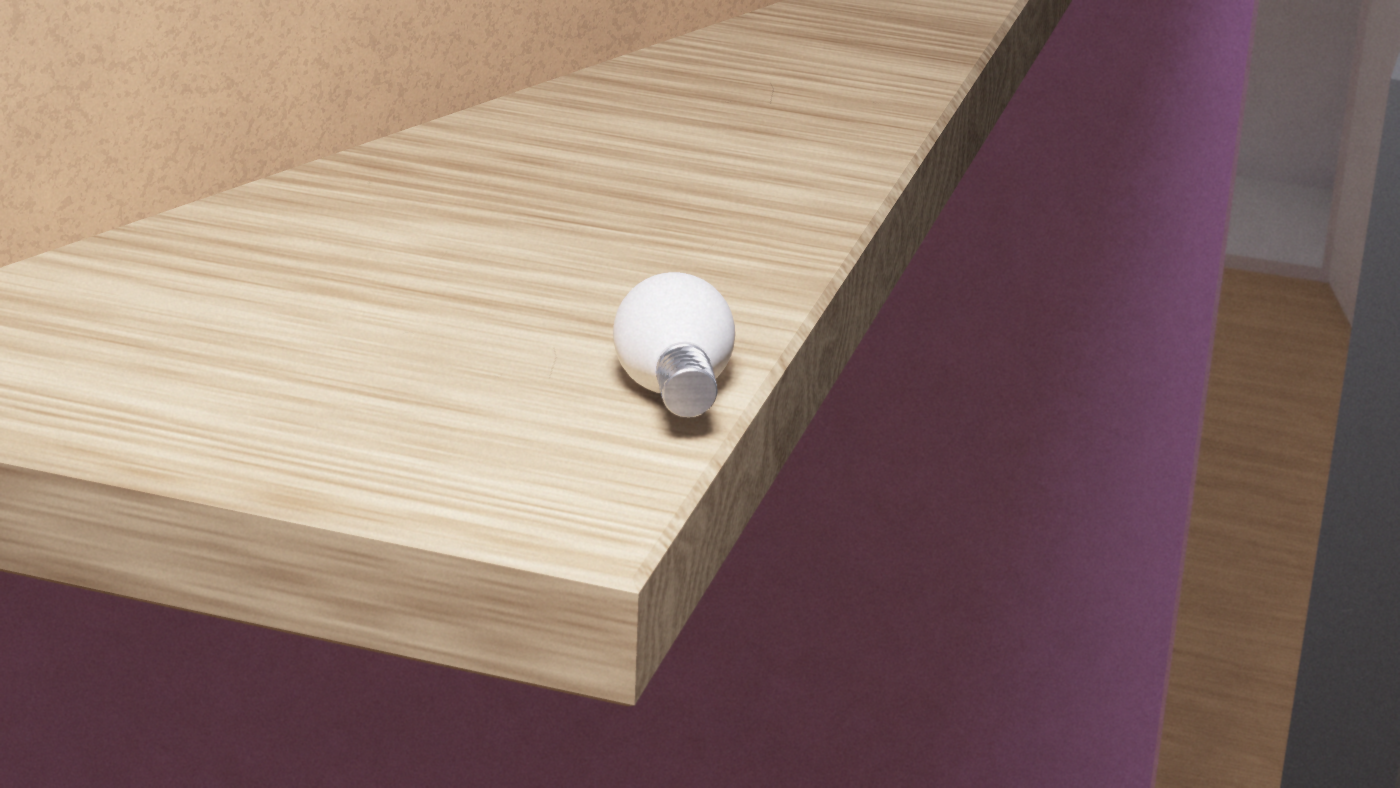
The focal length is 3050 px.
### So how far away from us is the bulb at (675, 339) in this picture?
64.2 cm

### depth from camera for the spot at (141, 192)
72.6 cm

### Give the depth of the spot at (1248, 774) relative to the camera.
219.2 cm

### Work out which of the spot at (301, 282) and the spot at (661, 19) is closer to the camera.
the spot at (301, 282)

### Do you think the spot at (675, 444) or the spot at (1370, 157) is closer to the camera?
the spot at (675, 444)

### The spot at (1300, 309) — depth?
286.4 cm

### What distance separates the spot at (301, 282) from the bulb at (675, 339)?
10.7 cm

